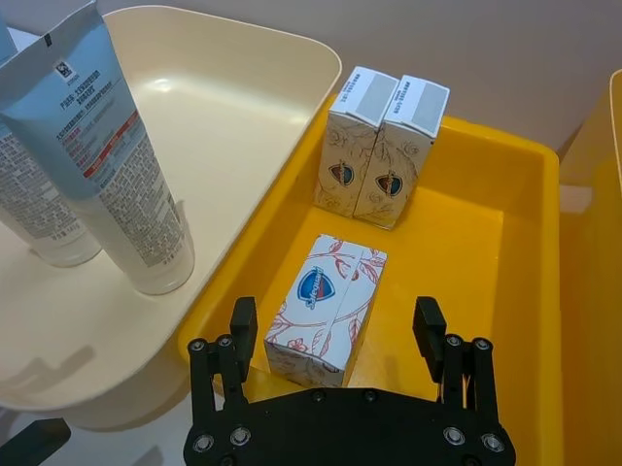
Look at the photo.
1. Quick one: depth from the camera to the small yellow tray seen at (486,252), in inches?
I'd say 12.1 inches.
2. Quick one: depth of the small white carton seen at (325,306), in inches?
I'd say 6.4 inches.
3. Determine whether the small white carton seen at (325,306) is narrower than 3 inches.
yes
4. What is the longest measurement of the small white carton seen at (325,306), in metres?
Somewhere around 0.069 metres.
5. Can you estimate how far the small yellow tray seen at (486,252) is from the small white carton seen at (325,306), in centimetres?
Approximately 20.0 centimetres.
